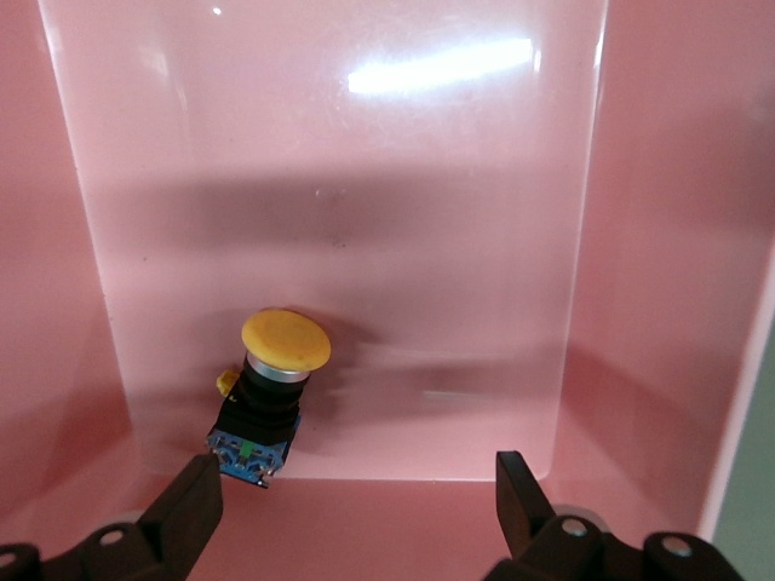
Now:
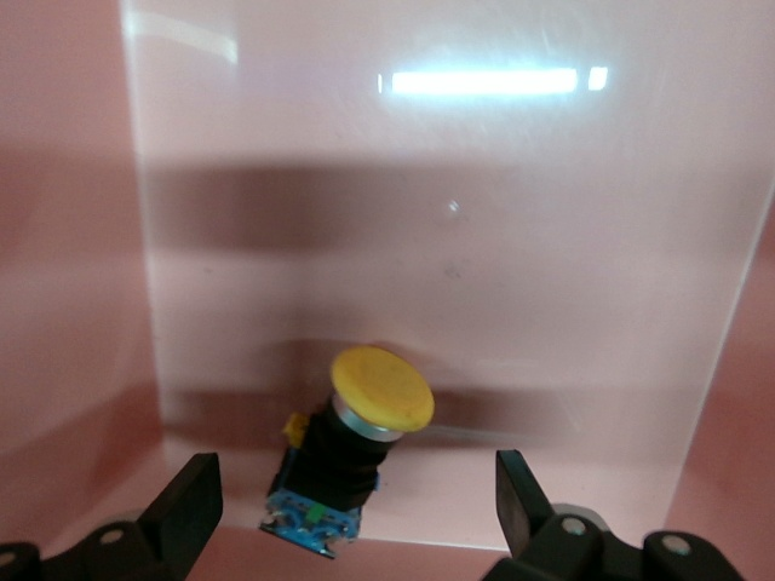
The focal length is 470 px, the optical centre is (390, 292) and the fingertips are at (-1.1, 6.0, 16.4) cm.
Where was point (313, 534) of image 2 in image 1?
[247, 468]
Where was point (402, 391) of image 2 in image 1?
[302, 341]
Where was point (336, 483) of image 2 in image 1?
[258, 422]
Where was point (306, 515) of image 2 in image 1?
[239, 451]
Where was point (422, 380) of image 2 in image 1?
[320, 330]
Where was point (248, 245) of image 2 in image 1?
[174, 242]
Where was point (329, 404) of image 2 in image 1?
[246, 359]
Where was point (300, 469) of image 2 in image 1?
[228, 412]
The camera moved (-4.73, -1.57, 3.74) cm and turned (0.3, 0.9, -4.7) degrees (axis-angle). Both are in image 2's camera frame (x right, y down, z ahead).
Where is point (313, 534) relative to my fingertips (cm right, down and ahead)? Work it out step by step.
Same point in image 1: (247, 468)
Lens distortion: small
Without the rotation = (247, 468) rotated by (-0.3, -0.9, 4.7) degrees = (224, 459)
Shift in x = 224 - 313 = -89 px
Pixels from centre = 224 - 390 = -166 px
Depth = (focal length * move right - pixels from centre * move ahead) / shift = (470 * (-4.73) - (-166) * 3.74) / (-89) = (-2223.1 - (-620.84)) / (-89) = -1602.26 / (-89) = 18.0 cm
Right of the camera = (x - centre x) * depth / focal length = (313 - 390) * 18.0 / 470 = -2.9 cm
Down from the camera = (y - centre y) * depth / focal length = (534 - 292) * 18.0 / 470 = 9.3 cm
From the fingertips = (right, down, depth) - fingertips = (-2.9, 9.3, 18.0) - (-1.1, 6.0, 16.4) = (-1.8, 3.3, 1.6) cm
Is that point where the fingertips would close? no
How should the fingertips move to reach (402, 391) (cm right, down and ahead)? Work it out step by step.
Same point in image 1: (302, 341)
Lens distortion: small
Without the rotation = (302, 341) rotated by (-0.3, -0.9, 4.7) degrees = (290, 336)
Shift in x = 290 - 402 = -112 px
Pixels from centre = 290 - 390 = -100 px
Depth = (focal length * move right - pixels from centre * move ahead) / shift = (470 * (-4.73) - (-100) * 3.74) / (-112) = (-2223.1 - (-374)) / (-112) = -1849.1 / (-112) = 16.5 cm
Right of the camera = (x - centre x) * depth / focal length = (402 - 390) * 16.5 / 470 = 0.4 cm
Down from the camera = (y - centre y) * depth / focal length = (391 - 292) * 16.5 / 470 = 3.5 cm
From the fingertips = (right, down, depth) - fingertips = (0.4, 3.5, 16.5) - (-1.1, 6.0, 16.4) = (1.5, -2.5, 0.1) cm
Is that point where the fingertips would close? no
